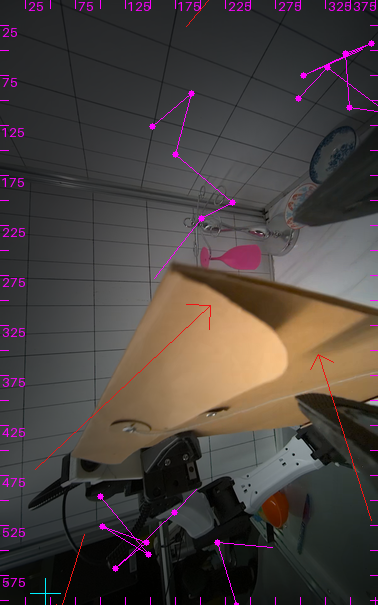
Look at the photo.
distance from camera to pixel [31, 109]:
47 centimeters.
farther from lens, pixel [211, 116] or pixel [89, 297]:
Pixel [89, 297].
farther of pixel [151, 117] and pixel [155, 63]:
Pixel [151, 117].
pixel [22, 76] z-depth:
41 centimeters.
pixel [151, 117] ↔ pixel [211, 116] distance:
13 centimeters.
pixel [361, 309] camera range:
10 centimeters.
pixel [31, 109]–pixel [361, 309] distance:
71 centimeters.
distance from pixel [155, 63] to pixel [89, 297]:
55 centimeters.
